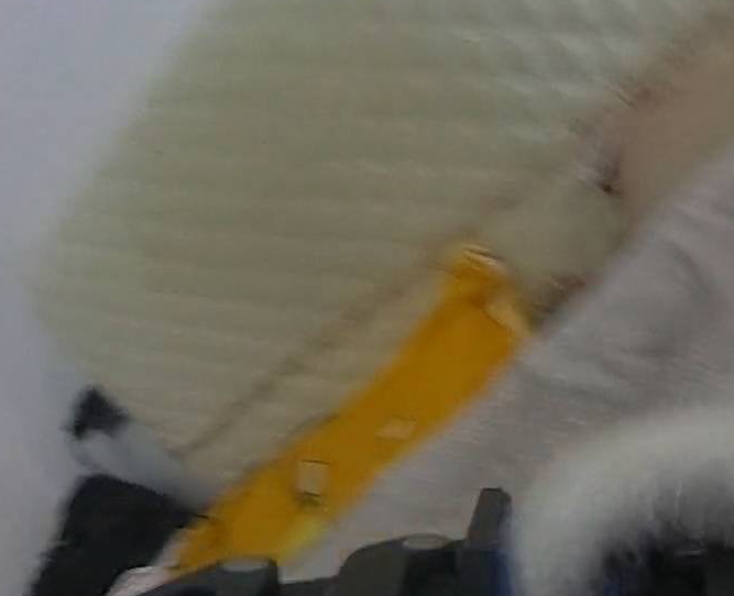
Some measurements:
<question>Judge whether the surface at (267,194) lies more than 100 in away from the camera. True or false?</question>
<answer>False.</answer>
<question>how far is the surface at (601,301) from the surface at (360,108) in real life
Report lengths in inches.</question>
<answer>I get 17.7 in.</answer>
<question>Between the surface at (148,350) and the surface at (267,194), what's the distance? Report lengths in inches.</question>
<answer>14.4 in</answer>
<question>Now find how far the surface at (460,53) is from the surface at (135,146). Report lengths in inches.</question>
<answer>Around 18.7 in, point to point.</answer>
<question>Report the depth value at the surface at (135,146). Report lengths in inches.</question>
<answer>Close to 42.9 in.</answer>
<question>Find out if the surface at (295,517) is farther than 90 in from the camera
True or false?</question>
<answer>False.</answer>
